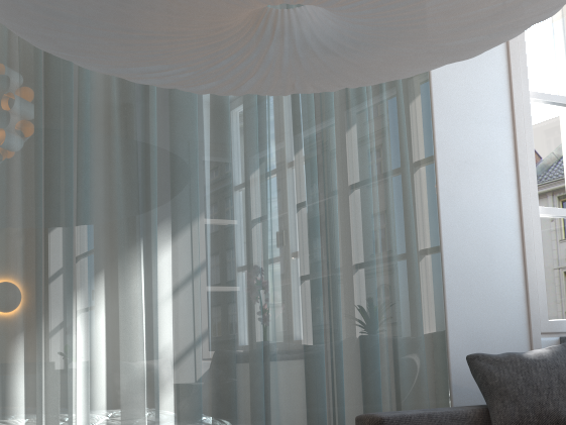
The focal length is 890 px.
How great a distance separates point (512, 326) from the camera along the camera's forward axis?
3748 mm

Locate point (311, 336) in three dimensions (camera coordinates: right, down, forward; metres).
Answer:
(0.10, 0.45, 3.25)

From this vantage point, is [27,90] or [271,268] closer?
[27,90]

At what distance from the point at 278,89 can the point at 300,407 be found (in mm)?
1296

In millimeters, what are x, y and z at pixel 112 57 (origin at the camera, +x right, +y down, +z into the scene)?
(-400, -364, 2112)

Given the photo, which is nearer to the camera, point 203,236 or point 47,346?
point 47,346

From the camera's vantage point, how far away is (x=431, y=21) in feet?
6.41

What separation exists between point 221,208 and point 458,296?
1.11 m

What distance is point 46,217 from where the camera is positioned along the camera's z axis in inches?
112

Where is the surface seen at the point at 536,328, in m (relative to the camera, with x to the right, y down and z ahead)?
(1.08, 0.50, 3.80)

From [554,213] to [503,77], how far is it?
2.12 feet

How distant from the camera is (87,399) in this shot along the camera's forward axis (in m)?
2.80

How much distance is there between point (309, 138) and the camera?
3.40 metres

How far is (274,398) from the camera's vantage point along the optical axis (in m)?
3.13

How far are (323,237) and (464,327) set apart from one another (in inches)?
29.4

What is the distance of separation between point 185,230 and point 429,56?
121 centimetres

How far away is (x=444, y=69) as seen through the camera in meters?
3.80

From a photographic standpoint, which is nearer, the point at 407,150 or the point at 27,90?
the point at 27,90

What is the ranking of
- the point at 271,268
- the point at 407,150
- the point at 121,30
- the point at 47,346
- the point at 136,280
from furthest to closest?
the point at 407,150 → the point at 271,268 → the point at 136,280 → the point at 47,346 → the point at 121,30

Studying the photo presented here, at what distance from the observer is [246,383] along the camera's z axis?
3087 mm

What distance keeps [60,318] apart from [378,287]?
49.2 inches

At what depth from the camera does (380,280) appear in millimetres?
3449

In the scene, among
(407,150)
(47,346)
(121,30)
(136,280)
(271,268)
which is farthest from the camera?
(407,150)
